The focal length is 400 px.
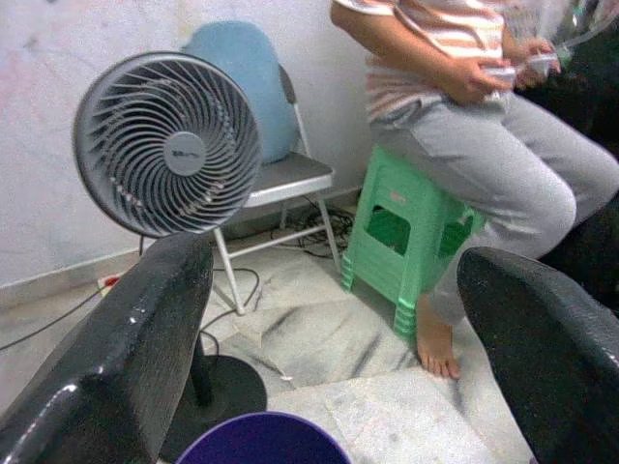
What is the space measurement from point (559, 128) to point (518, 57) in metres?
0.19

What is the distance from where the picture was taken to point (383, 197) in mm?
1122

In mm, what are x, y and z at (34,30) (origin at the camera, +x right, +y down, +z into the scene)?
(-688, -495, 962)

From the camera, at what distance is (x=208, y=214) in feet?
1.98

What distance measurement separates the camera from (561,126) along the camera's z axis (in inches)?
35.46

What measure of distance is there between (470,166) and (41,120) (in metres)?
1.10

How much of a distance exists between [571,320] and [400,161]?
101.7 centimetres

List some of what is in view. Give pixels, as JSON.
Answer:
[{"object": "blue cushion", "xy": [247, 87]}, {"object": "green plastic stool", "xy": [401, 243]}]

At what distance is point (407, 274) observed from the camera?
1.08m

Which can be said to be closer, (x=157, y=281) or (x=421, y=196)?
(x=157, y=281)

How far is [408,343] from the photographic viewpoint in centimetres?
112.3

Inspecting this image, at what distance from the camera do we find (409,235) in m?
1.09

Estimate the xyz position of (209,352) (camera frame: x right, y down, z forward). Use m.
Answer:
(-0.283, 0.328, 1.062)

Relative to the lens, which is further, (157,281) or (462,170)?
(462,170)

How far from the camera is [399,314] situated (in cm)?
112.2

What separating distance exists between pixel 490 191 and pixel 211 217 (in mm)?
574

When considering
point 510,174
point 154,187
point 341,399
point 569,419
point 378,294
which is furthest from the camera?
point 378,294

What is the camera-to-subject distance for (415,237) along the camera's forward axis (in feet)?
3.44
